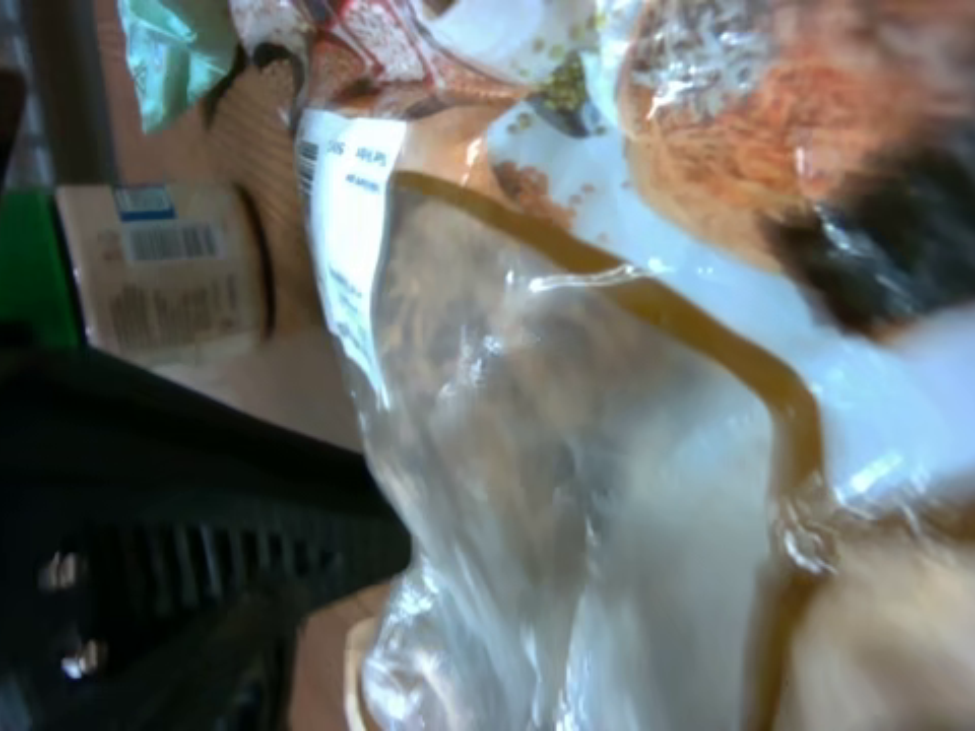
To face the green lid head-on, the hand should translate 0.151 m to the left and 0.012 m up.
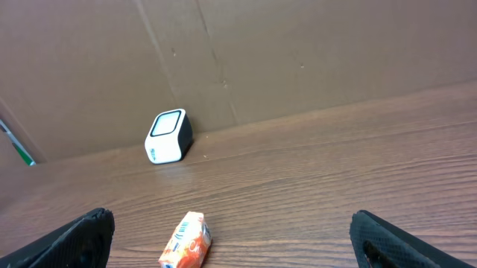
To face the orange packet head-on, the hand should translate 0.055 m to the left and 0.162 m down.
